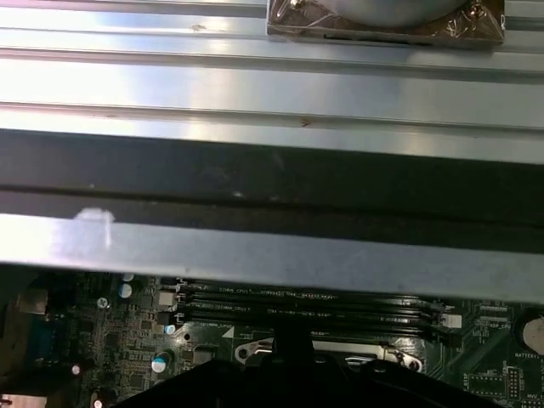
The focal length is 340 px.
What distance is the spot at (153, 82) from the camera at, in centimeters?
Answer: I'd estimate 23.2 centimeters.
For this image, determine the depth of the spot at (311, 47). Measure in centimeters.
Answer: It's roughly 23.2 centimeters from the lens.
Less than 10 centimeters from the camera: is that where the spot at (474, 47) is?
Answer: no
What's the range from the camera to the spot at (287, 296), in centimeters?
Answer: Depth: 18.9 centimeters.
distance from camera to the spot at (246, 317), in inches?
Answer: Roughly 7.4 inches.
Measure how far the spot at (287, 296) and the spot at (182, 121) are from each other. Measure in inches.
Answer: Approximately 5.3 inches.
